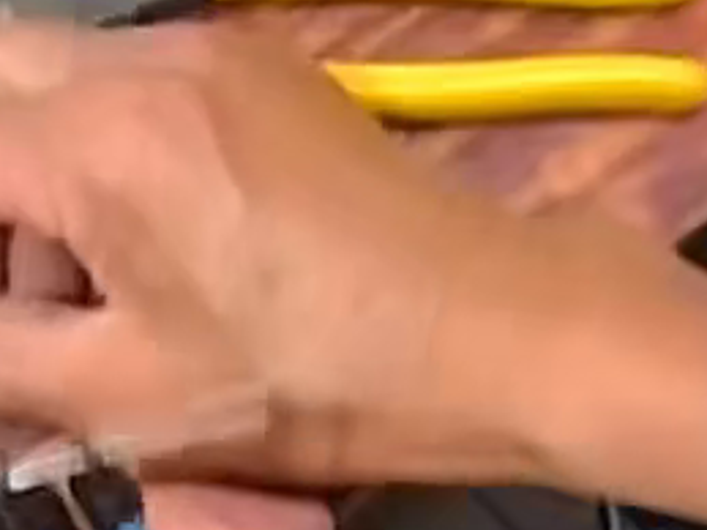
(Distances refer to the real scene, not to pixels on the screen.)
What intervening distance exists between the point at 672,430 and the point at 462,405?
3.4 centimetres

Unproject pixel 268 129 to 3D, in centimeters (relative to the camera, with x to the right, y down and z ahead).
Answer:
(-1.5, -2.4, 27.5)

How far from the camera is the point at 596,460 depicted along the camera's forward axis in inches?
10.38

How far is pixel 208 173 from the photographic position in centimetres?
26.8

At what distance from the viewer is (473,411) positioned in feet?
0.869

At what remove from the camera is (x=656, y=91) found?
0.339 meters

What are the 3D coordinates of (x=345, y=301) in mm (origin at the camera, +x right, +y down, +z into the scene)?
(-1, 6, 265)

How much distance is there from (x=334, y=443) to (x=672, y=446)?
5.6 cm

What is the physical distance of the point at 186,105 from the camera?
273 mm

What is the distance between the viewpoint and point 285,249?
0.264 metres

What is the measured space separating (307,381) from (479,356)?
0.029 metres

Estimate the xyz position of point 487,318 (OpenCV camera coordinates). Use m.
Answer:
(0.022, 0.009, 0.265)

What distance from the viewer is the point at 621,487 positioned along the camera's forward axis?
10.39 inches

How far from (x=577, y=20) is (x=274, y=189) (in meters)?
0.116

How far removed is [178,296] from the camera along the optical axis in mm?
270

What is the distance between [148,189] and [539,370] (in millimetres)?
72

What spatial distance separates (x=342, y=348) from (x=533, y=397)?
3.3 centimetres

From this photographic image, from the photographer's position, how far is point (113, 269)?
0.276m
